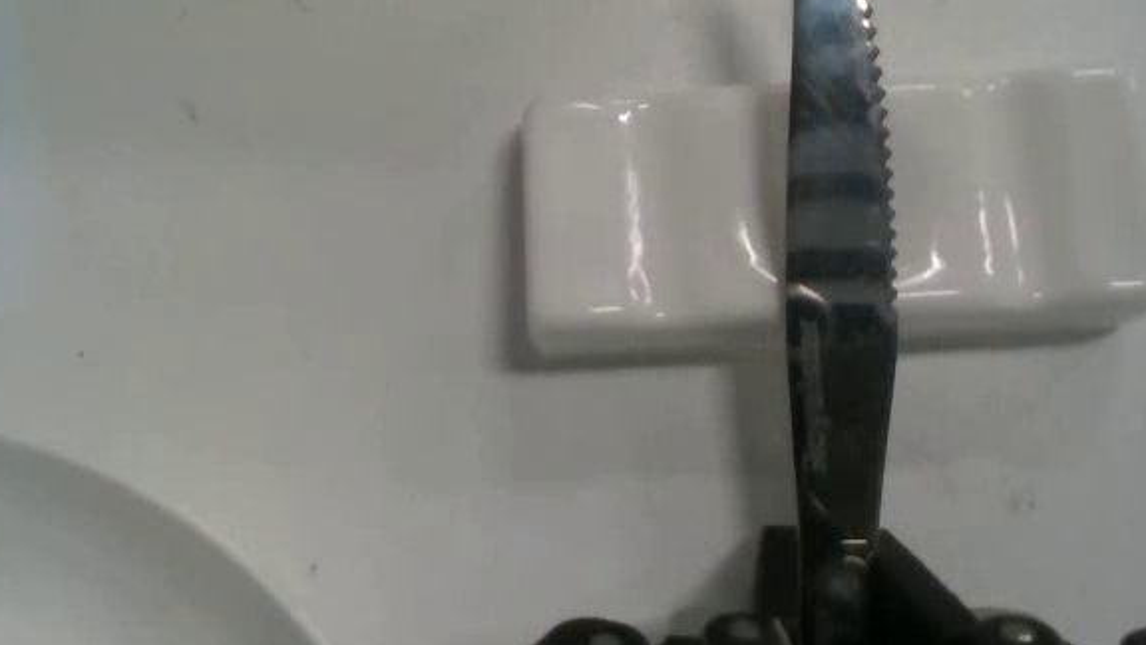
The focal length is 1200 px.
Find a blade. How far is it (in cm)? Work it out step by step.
Location: (840, 317)
Edges: (786, 238), (892, 238)
Size in pixels = 892 - 786 = 106 px
Physical size: about 1.6 cm
Depth = focal length * physical size / size in pixels = 1200 * 1.6 / 106 = 18.1 cm
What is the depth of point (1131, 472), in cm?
20.9
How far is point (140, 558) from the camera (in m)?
0.190
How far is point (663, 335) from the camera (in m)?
0.197
